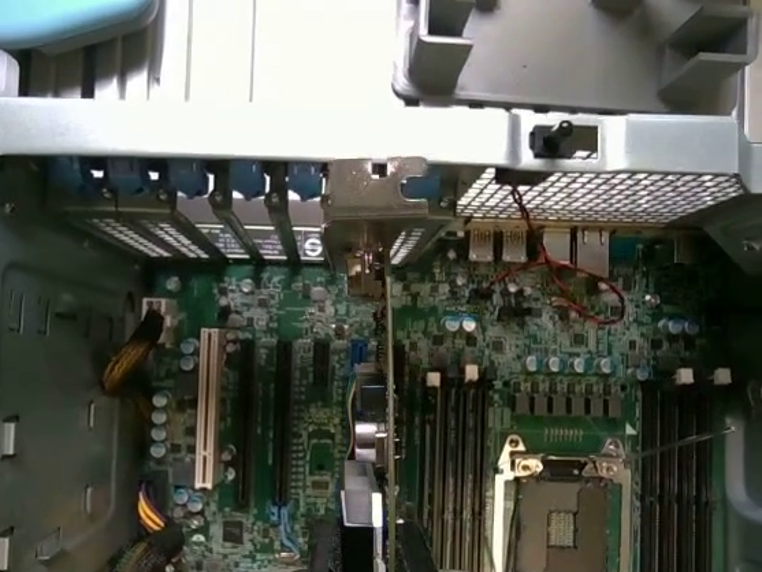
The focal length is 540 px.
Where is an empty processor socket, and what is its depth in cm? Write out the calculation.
Pixel: (568, 515)
Edges: (515, 531), (606, 531)
Size in pixels = 606 − 515 = 91 px
True size ≈ 5.1 cm
Depth = focal length × true size / size in pixels = 540 × 5.1 / 91 = 30.3 cm
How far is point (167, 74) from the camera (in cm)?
32.5
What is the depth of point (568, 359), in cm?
30.1
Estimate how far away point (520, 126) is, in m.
0.154
